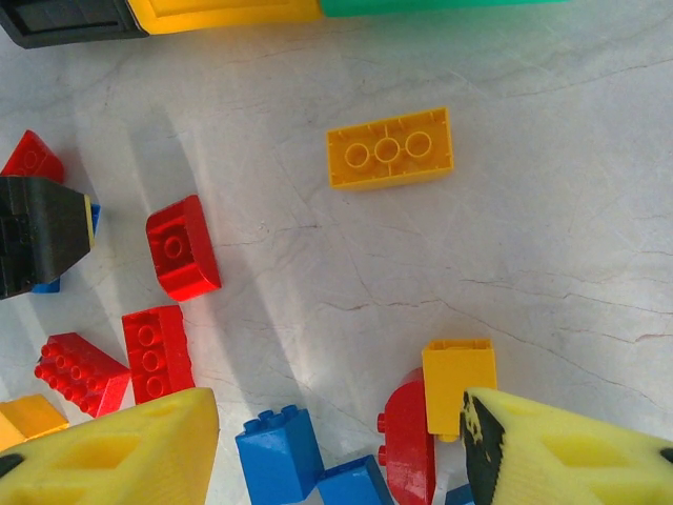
Query: Suppose a straight sweep across the picture passes the yellow brick located at 28,418 and then the red lego located at 183,257. Does it end on the right or left side?
Result: Right.
Query: To bring the red lego located at 183,257 to the middle of the view, should the viewport pan right or left?
Result: Left.
Query: Would 'it's to the left of the yellow lego located at 403,149' be a correct hint for locating the yellow brick located at 28,418 in this photo?
Result: Yes.
